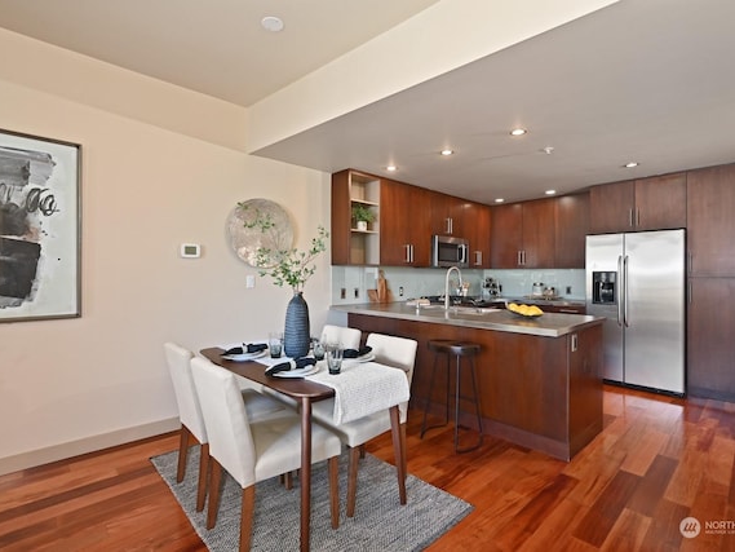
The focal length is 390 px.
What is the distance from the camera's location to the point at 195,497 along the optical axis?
86.8 inches

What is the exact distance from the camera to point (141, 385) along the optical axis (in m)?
2.98

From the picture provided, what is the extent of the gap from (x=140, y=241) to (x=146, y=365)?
0.95 metres

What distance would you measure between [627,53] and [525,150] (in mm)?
1503

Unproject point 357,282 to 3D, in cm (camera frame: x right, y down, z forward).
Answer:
(-12, 7, 446)

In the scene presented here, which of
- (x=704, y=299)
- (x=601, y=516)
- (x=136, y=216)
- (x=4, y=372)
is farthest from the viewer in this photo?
(x=704, y=299)

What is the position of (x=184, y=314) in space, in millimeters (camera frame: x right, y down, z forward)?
(-1504, 318, 3186)

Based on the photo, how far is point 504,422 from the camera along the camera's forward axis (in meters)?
2.98

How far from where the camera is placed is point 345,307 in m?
4.12

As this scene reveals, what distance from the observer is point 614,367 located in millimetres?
4362

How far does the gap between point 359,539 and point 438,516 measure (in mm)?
440

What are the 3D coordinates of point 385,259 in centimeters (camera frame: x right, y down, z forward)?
(20, -18, 428)

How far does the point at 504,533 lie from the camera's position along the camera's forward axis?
189 cm

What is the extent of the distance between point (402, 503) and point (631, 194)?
13.6ft

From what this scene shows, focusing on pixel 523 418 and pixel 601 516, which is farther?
pixel 523 418

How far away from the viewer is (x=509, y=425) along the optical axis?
116 inches

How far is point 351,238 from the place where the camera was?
169 inches

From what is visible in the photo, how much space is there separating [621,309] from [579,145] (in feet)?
6.74

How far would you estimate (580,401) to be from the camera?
9.21 feet

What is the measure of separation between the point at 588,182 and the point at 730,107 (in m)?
2.02

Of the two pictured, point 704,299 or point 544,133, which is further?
point 704,299

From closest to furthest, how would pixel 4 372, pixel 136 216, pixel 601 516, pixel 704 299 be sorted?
pixel 601 516 < pixel 4 372 < pixel 136 216 < pixel 704 299

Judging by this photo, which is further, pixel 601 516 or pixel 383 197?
pixel 383 197
